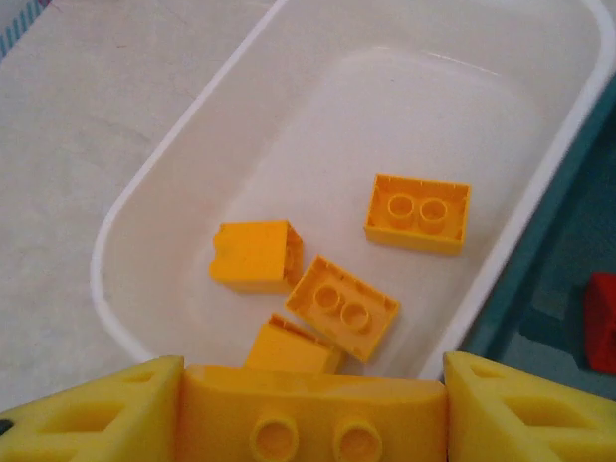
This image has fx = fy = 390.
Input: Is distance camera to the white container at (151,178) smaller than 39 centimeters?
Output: yes
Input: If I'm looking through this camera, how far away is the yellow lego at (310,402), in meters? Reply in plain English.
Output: From where the picture was taken, the yellow lego at (310,402) is about 0.075 meters away.
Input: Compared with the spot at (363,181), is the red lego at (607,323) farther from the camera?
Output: no
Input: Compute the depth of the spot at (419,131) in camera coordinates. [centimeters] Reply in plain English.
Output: The camera is separated from the spot at (419,131) by 23.5 centimeters.
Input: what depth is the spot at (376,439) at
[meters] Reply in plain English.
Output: The estimated depth of the spot at (376,439) from the camera is 0.072 meters.
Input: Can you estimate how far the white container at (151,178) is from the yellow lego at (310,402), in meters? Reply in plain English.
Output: In the real scene, the yellow lego at (310,402) and the white container at (151,178) are separated by 0.156 meters, point to point.
